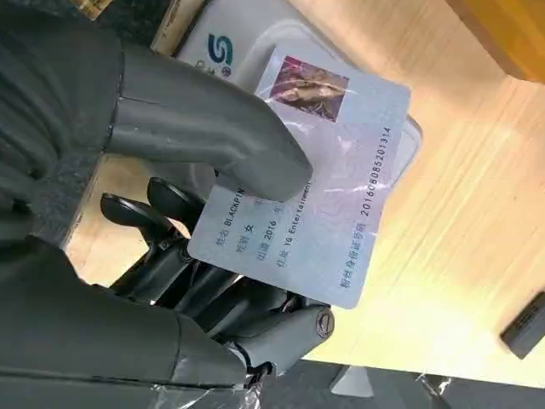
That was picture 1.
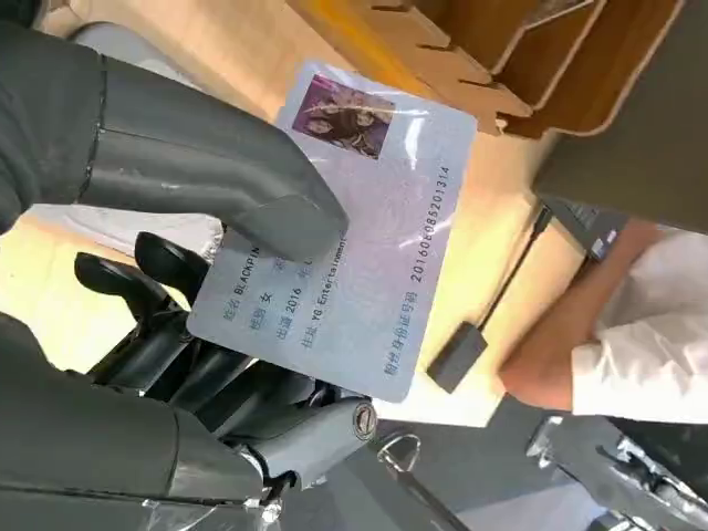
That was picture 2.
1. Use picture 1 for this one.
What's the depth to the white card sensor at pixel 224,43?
About 5.8 in.
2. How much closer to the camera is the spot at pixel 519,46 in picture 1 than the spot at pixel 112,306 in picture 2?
2.5 in.
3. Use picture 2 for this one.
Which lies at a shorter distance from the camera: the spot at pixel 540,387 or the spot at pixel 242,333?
The spot at pixel 242,333.
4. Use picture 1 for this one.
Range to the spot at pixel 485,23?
About 7.6 in.
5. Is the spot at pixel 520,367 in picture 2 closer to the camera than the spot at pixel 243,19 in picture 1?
No.
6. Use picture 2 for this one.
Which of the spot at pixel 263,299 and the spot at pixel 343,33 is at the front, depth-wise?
The spot at pixel 263,299.
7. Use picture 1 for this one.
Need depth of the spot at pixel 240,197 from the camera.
About 5.1 in.
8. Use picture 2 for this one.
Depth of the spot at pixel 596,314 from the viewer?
About 25.5 in.
